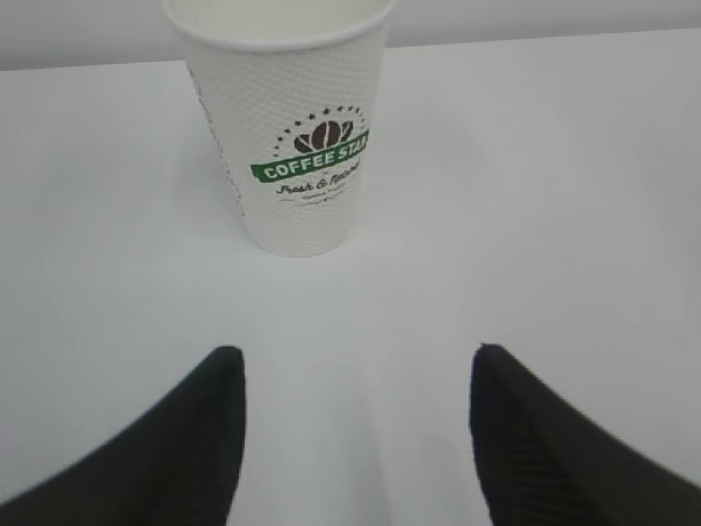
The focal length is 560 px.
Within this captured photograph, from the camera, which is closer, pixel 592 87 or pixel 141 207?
pixel 141 207

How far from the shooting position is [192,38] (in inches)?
7.35

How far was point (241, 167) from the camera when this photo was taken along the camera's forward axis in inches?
9.14

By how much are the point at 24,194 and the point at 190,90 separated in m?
0.130

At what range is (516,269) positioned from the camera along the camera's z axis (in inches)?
10.69

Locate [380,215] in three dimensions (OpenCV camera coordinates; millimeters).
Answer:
(16, -25, 297)

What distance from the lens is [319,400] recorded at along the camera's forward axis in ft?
0.728

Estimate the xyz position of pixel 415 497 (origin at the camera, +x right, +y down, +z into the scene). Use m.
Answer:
(0.022, 0.080, 0.197)

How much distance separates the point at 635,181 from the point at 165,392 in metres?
0.270

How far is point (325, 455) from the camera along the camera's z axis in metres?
0.207

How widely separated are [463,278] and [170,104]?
230 millimetres

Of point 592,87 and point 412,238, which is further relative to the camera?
point 592,87

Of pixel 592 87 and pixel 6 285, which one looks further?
pixel 592 87

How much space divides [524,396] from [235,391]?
5.2 centimetres

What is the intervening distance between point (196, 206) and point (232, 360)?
209 mm

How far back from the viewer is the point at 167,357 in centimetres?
23.5

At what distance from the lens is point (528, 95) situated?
0.384 meters

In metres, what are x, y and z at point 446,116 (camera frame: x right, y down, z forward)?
(0.063, -0.096, 0.365)

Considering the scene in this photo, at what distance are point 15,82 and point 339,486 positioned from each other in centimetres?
35.7

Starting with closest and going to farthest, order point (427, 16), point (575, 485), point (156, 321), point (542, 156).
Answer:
point (575, 485) < point (156, 321) < point (542, 156) < point (427, 16)

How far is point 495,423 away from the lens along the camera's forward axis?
3.98 inches

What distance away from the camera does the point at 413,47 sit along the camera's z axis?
43.2 cm

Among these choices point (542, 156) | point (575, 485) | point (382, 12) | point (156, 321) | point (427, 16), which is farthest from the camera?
point (427, 16)
